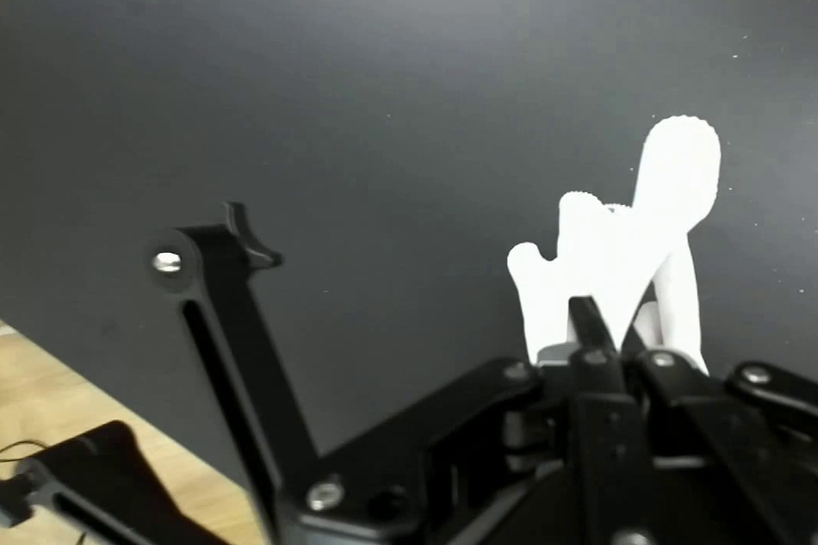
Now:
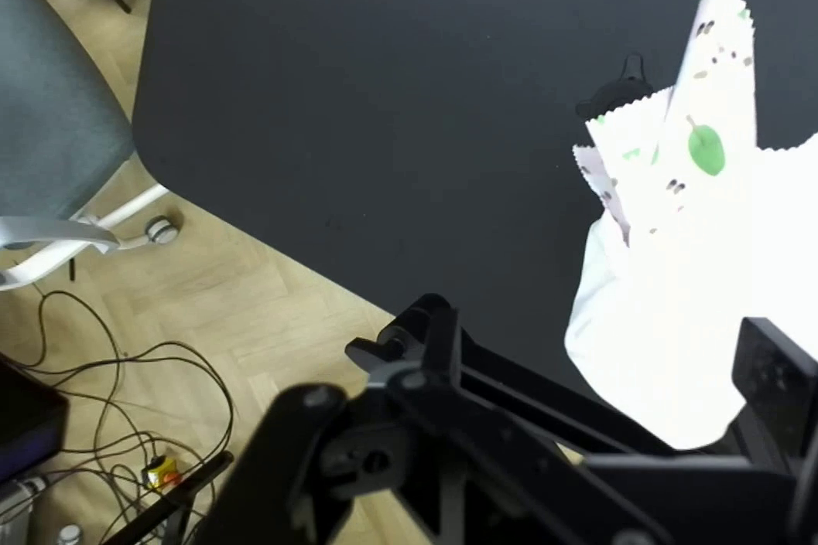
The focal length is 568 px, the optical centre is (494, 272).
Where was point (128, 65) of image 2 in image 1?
hidden
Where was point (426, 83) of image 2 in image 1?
[208, 201]
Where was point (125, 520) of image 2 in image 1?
out of view
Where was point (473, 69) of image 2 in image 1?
[252, 192]
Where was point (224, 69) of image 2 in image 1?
[19, 171]
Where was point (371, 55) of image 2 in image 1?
[159, 170]
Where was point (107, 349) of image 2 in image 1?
out of view
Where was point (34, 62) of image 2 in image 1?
out of view
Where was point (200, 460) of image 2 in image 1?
out of view
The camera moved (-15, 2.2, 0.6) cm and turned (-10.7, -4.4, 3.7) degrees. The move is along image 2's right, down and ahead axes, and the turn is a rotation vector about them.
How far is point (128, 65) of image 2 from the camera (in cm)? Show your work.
Match in image 1: hidden, so can't triangulate
Estimated depth ≈ 142.9 cm
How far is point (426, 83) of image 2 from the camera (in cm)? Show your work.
Match in image 1: (208, 201)
Lens distortion: small
Without the rotation = (208, 201) rotated by (10.7, 4.4, -3.7) degrees = (244, 112)
Parallax in x = 244 - 426 = -182 px
Pixels from centre = 244 - 494 = -250 px
Depth = (focal length · move right - pixels from centre · move ahead) / parallax = (568 · (-15) - (-250) · 0.6) / (-182) = (-8520 - (-150)) / (-182) = -8370 / (-182) = 46.0 cm
